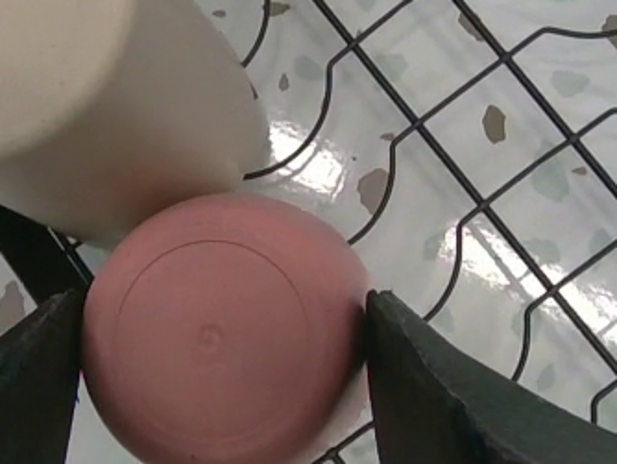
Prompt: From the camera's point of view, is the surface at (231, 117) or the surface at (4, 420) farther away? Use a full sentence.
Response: Of the surface at (4, 420) and the surface at (231, 117), the one farther from the camera is the surface at (231, 117).

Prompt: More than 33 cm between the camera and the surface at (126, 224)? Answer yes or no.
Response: no

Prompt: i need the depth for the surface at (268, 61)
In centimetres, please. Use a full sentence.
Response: The distance from the camera to the surface at (268, 61) is 27.1 cm.

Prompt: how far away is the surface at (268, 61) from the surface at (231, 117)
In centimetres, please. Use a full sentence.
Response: A string stretched from the surface at (231, 117) to the surface at (268, 61) would measure 7.0 cm.

